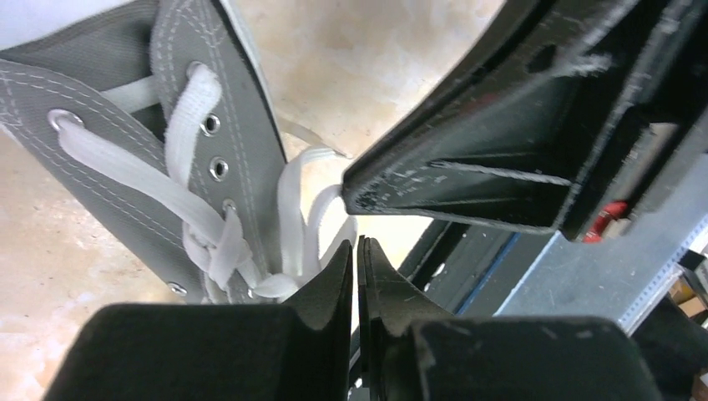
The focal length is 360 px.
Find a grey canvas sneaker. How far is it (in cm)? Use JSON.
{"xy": [136, 104], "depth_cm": 11.8}
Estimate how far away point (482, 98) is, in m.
0.110
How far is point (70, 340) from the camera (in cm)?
18.5
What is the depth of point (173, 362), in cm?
3.0
